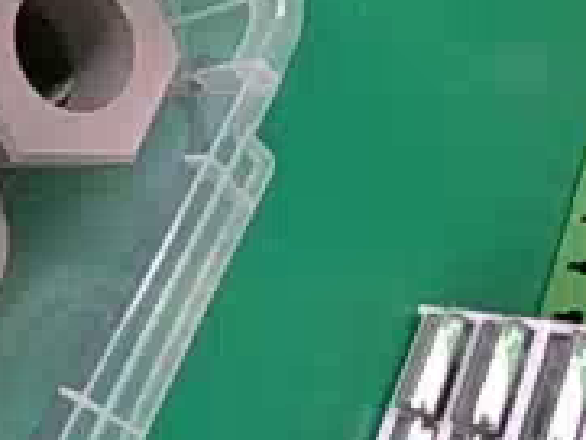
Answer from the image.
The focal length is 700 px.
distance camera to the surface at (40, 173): 12 inches
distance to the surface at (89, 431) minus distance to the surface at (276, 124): -10 inches
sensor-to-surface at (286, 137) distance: 18 inches
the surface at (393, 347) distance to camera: 21 inches
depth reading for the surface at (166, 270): 9 inches
